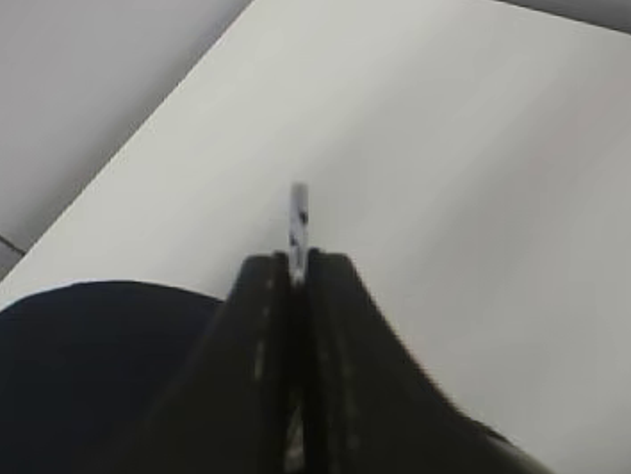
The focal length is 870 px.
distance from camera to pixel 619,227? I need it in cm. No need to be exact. 36 cm from the camera.
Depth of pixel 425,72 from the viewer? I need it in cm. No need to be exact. Depth: 52 cm.
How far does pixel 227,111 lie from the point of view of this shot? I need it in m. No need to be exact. It's roughly 0.67 m from the lens.
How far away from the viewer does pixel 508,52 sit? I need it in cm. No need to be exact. Close to 47 cm.
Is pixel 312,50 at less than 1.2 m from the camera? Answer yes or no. Yes
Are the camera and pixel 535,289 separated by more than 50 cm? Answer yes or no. No
